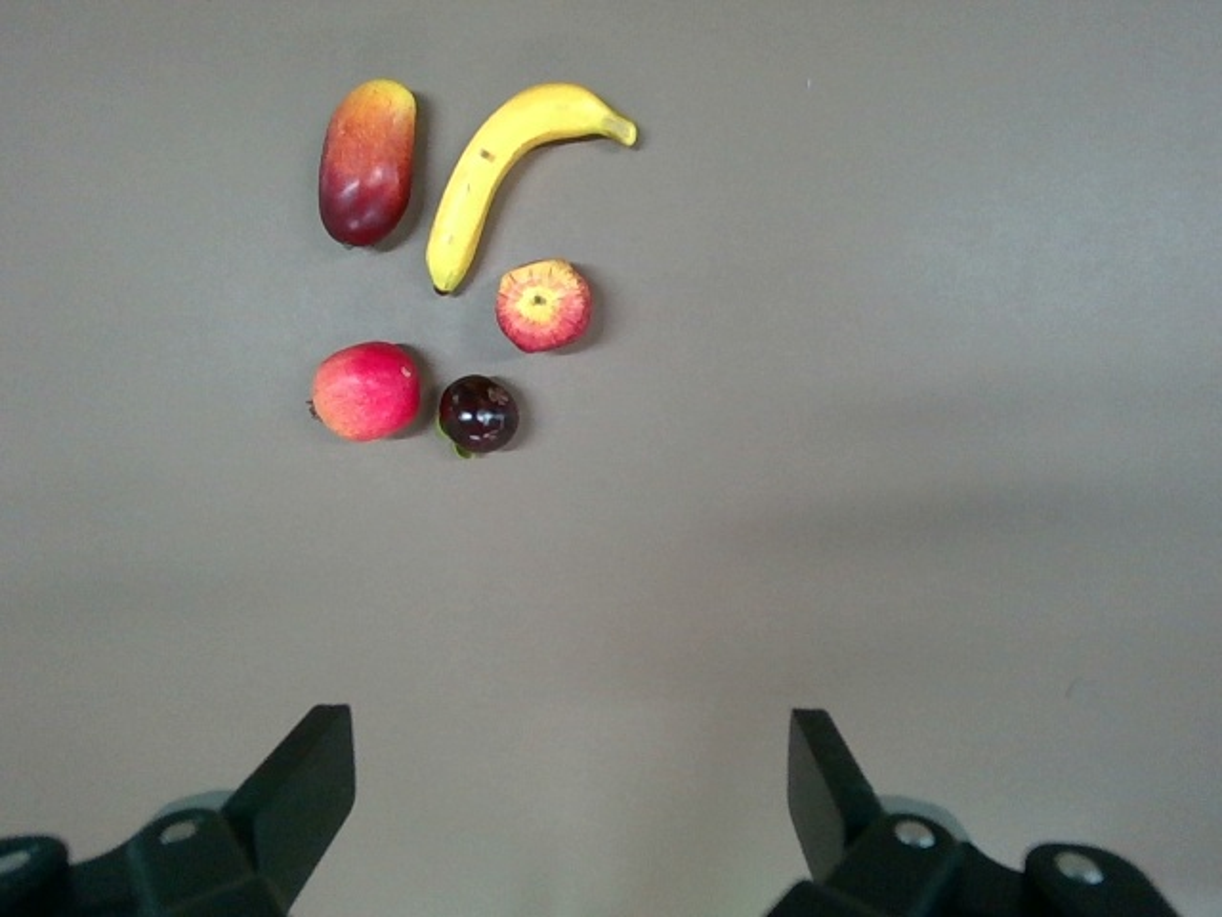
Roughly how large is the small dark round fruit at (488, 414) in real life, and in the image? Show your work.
Real size ≈ 6.0 cm
Edge pixels: (438, 414), (518, 414)
Size in the image = 518 - 438 = 80 px
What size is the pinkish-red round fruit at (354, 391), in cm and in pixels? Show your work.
Real size ≈ 7.6 cm
Edge pixels: (314, 391), (419, 391)
Size in the image = 419 - 314 = 105 px
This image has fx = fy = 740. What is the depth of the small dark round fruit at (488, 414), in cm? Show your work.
Distance from the camera = focal length · real size / size in the image = 740 · 6.0 / 80 = 55.5 cm
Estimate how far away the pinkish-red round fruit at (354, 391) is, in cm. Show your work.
Distance from the camera = focal length · real size / size in the image = 740 · 7.6 / 105 = 53.6 cm
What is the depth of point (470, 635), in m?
0.637
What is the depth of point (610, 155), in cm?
56.8
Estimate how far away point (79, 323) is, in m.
0.616
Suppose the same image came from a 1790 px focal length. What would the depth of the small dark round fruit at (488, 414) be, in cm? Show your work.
Distance from the camera = focal length · real size / size in the image = 1790 · 6.0 / 80 = 134.2 cm
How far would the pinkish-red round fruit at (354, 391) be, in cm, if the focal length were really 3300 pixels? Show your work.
Distance from the camera = focal length · real size / size in the image = 3300 · 7.6 / 105 = 238.9 cm
